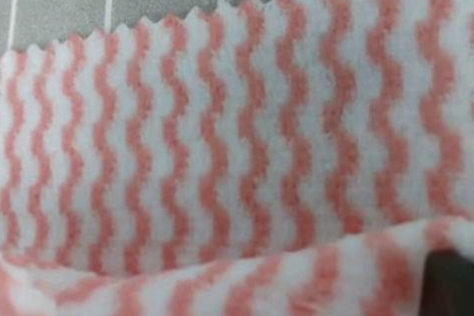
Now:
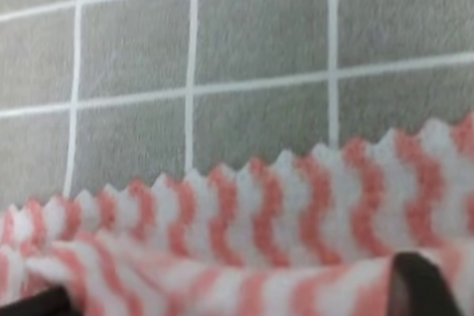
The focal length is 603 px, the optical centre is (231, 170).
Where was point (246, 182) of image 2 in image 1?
[274, 11]
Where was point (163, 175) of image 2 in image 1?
[196, 8]
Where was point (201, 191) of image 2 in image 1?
[231, 20]
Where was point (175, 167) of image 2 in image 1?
[208, 1]
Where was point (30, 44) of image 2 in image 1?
out of view
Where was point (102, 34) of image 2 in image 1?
out of view
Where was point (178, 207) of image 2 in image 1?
[209, 34]
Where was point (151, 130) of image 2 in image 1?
out of view
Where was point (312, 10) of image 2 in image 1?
out of view
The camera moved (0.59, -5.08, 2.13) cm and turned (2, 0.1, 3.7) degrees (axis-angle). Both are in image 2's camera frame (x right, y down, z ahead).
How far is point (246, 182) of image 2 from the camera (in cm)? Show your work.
Match in image 1: (274, 11)
Lens distortion: small
Without the rotation = (274, 11) rotated by (-2, -0.1, -3.7) degrees = (263, 31)
Shift in y = 31 - 182 = -151 px
Pixels from centre = 31 - 170 = -139 px
Depth = (focal length * move down - pixels from centre * move ahead) / shift = (603 * (-5.08) - (-139) * 2.13) / (-151) = (-3063.24 - (-296.07)) / (-151) = -2767.17 / (-151) = 18.3 cm
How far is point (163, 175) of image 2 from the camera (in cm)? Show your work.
Match in image 1: (196, 8)
Lens distortion: small
Without the rotation = (196, 8) rotated by (-2, -0.1, -3.7) degrees = (186, 33)
Shift in y = 33 - 175 = -142 px
Pixels from centre = 33 - 170 = -137 px
Depth = (focal length * move down - pixels from centre * move ahead) / shift = (603 * (-5.08) - (-137) * 2.13) / (-142) = (-3063.24 - (-291.81)) / (-142) = -2771.43 / (-142) = 19.5 cm
